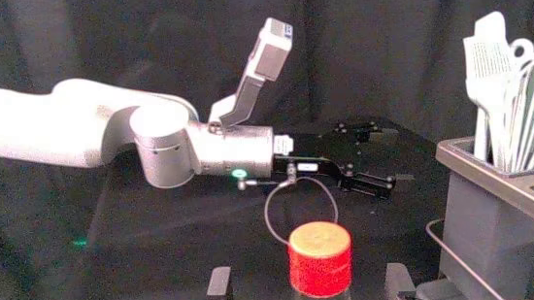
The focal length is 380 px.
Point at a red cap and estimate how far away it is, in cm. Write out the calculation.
Pixel: (318, 248)
Edge pixels: (319, 221), (319, 297)
Size in the image = 297 − 221 = 76 px
True size ≈ 3.6 cm
Depth = focal length × true size / size in the image = 380 × 3.6 / 76 = 18.0 cm
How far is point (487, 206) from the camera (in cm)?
27.6
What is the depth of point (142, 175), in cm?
65.3
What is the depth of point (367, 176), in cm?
40.0
